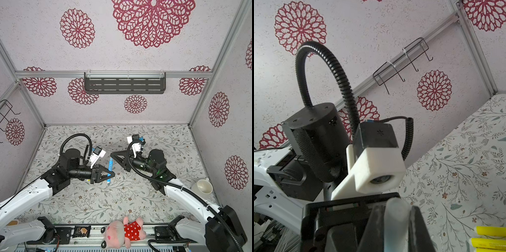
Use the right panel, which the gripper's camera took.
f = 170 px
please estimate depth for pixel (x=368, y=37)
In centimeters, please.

64.9 cm.

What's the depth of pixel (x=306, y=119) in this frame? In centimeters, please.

19.5 cm.

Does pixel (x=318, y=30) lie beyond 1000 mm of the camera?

No.

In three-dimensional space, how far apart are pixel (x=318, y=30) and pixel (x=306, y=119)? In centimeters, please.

55.1 cm.

